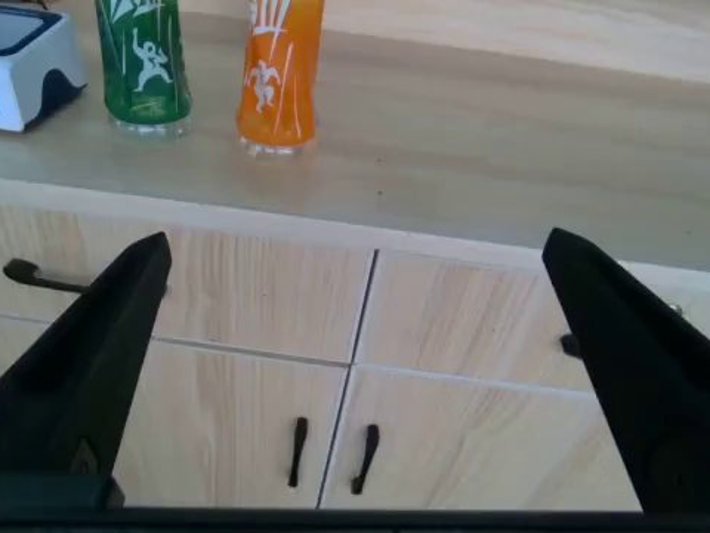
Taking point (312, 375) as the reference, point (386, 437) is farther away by 76 millimetres.
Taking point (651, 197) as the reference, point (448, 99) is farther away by 100 millimetres.
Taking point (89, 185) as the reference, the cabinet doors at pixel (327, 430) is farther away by 183 millimetres.
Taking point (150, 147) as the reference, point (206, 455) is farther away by 197 millimetres.
